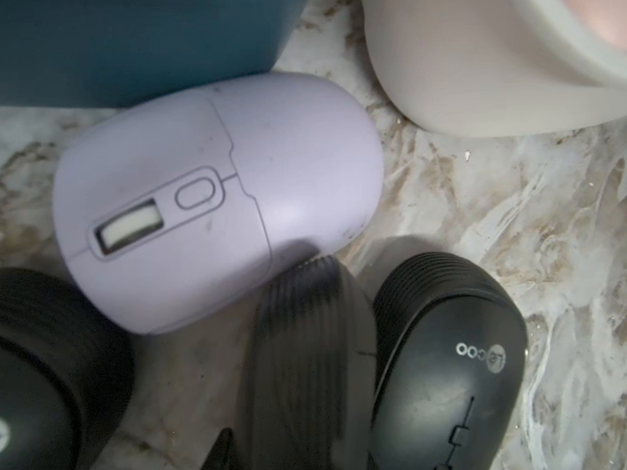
Operator: If the picture loses rows of pixels from its top, does the black mouse at pixel x=452, y=340 outlast the lavender oval mouse at pixel x=228, y=181?
Robot: yes
Operator: Which way, left or right, would the lavender oval mouse at pixel x=228, y=181 travel in the picture if someone kicked it straight at the black mouse at pixel x=452, y=340?
Robot: right
Operator: Suppose the frame were flipped horizontally; would the lavender oval mouse at pixel x=228, y=181 then be rightward of the black mouse at pixel x=452, y=340?
Robot: yes
Operator: Would nudging the camera leftward bring the teal bin at pixel x=65, y=43 closer to the middle of the view?
Robot: yes
